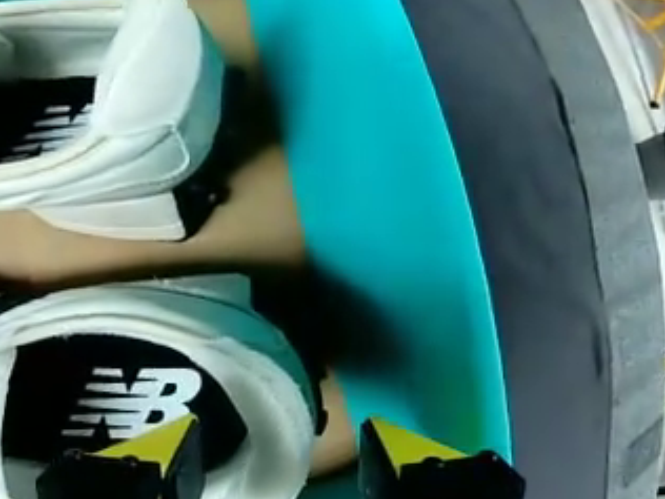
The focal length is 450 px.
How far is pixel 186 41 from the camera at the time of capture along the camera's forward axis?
10.6cm

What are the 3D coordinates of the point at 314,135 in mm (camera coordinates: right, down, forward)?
(-7, -45, 172)

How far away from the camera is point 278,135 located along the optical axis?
22.3cm

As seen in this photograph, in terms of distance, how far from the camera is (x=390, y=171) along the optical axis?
0.12m

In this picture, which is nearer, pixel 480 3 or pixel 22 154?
pixel 22 154

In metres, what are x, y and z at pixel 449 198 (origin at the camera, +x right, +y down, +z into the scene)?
(0.027, -0.011, 0.098)

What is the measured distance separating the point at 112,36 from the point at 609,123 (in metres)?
0.36

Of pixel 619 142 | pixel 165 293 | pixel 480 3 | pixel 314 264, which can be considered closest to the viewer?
pixel 165 293

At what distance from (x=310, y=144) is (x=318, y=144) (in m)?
0.01

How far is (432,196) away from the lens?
0.10 m

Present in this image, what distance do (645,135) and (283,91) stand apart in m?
1.78

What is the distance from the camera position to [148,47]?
97 mm

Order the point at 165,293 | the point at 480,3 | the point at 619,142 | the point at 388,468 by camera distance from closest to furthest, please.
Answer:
the point at 388,468 < the point at 165,293 < the point at 480,3 < the point at 619,142

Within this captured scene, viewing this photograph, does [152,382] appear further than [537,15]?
No

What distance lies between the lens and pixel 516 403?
259mm

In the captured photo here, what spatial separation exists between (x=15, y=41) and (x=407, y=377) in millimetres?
195

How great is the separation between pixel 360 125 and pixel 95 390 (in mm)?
137

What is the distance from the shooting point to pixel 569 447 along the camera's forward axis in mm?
272

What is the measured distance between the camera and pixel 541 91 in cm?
28.4

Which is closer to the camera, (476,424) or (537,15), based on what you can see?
(476,424)

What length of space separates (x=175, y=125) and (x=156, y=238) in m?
0.09

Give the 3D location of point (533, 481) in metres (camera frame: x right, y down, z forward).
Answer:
(0.148, 0.162, 0.262)

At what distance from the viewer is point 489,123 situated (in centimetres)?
26.7
